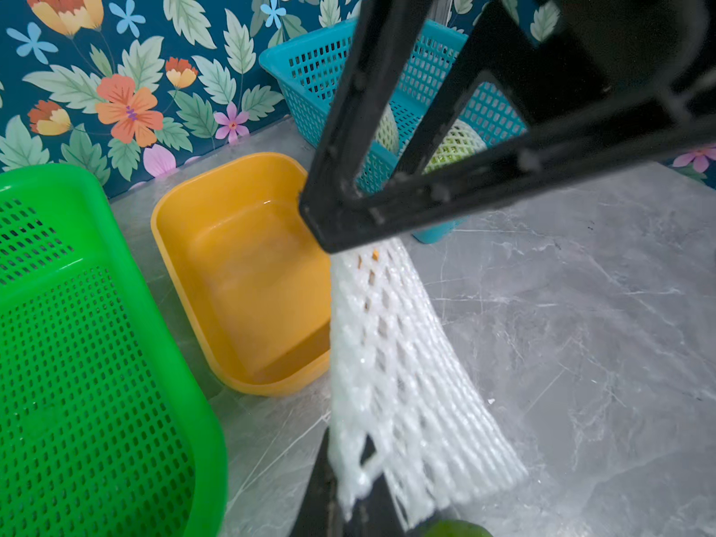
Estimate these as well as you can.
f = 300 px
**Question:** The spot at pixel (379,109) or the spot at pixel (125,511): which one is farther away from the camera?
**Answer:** The spot at pixel (125,511) sits farther back.

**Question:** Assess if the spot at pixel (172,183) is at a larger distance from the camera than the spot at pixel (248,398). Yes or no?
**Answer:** Yes

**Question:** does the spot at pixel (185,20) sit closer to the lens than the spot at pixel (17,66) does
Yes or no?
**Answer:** No

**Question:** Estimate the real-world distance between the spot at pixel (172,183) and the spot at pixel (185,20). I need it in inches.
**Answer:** Approximately 7.4 in.

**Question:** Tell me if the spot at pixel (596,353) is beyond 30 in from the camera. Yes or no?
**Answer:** No

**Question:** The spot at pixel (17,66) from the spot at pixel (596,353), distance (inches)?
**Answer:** My estimate is 25.4 in.

